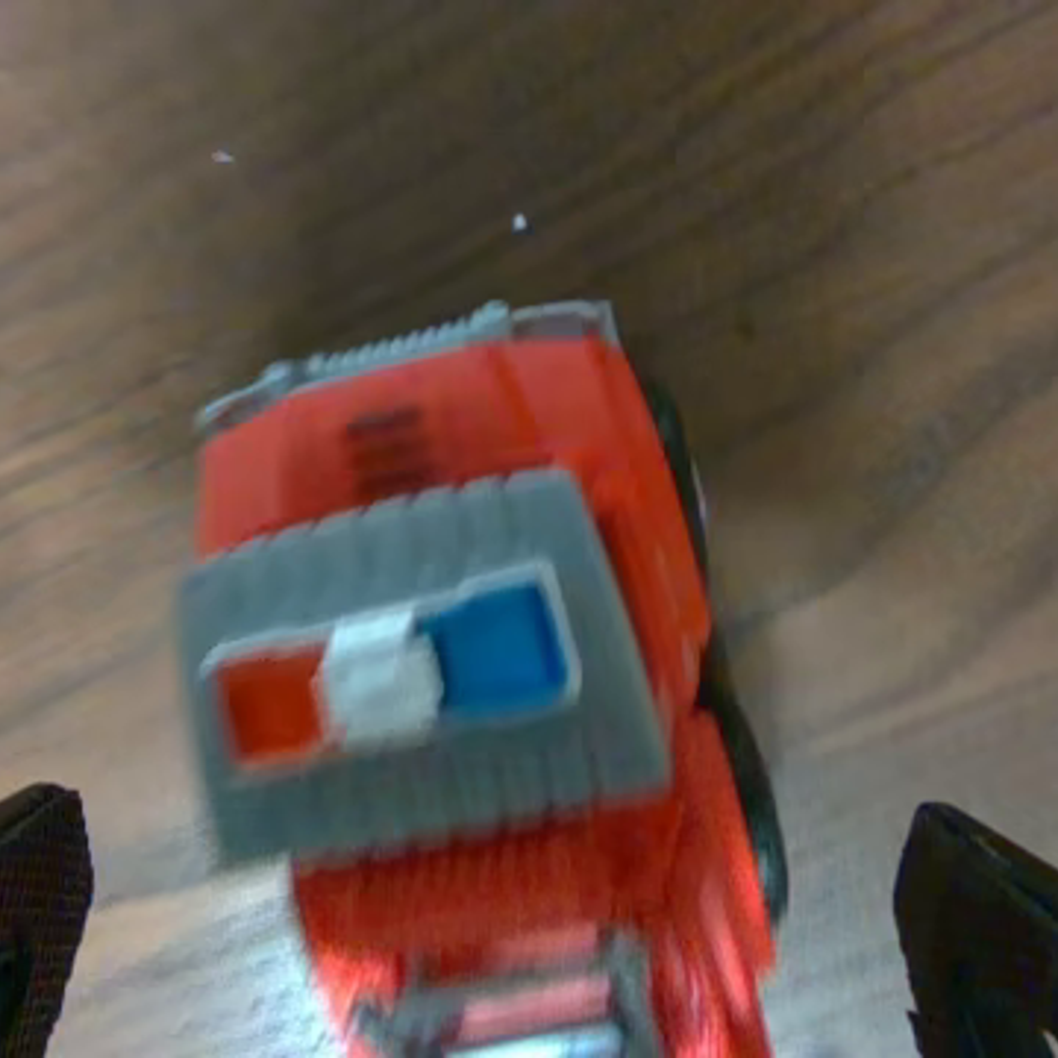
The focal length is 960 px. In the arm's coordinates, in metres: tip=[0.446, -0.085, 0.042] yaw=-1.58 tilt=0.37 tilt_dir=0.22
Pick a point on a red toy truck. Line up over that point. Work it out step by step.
Red toy truck: at (448, 692)
Going straight down, the gripper lands at: (477, 875)
Offset right in the picture ≈ -0.001 m
Offset up in the picture ≈ 0.023 m
Picture right, in the arm's axes = (cos(yaw), sin(yaw)) = (cos(-1.58), sin(-1.58)) = (-0.009, -1.000)
Picture up, in the arm's axes = (-sin(yaw), cos(yaw)) = (1.000, -0.009)
Move = offset right * picture right + offset up * picture up = -0.001 * (-0.009, -1.000) + 0.023 * (1.000, -0.009) = (0.023, 0.001) m
Goal = tip + move = (0.446, -0.085) + (0.023, 0.001) = (0.469, -0.084) m
Distance to move = sqrt(0.023^2 + 0.001^2) = 0.023 m
Lined up already (within 0.02 m)? 0.023 >= 0.02, so no
